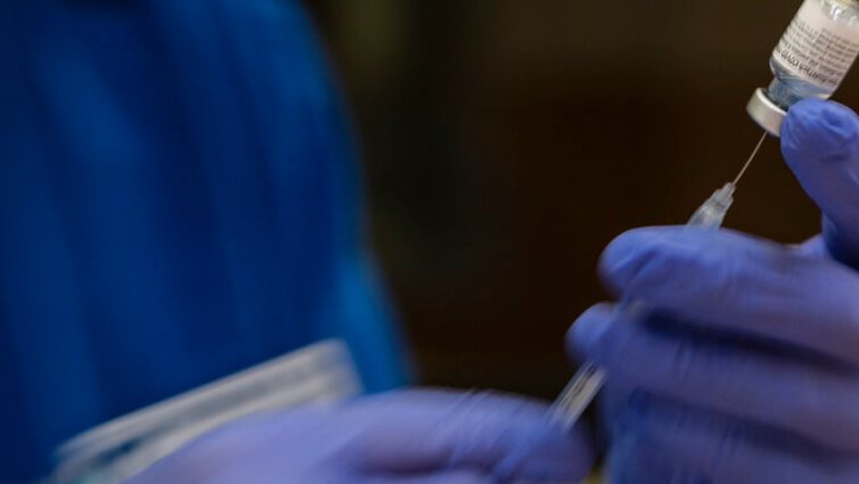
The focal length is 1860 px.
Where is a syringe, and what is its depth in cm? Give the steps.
Pixel: (590, 370)
Endpoints: (556, 422), (766, 132)
Span in the image = √((766 − 556)² + (422 − 132)²) = 358 px
True span ≈ 8.5 cm
Depth = focal length × true span / span in the image = 1860 × 8.5 / 358 = 44.2 cm
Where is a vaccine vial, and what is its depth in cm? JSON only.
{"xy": [813, 53], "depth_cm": 41.9}
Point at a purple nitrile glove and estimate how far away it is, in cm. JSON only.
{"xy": [779, 387], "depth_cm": 41.9}
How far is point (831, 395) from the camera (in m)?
0.42
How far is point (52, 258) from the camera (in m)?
0.46
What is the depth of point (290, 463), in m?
0.39
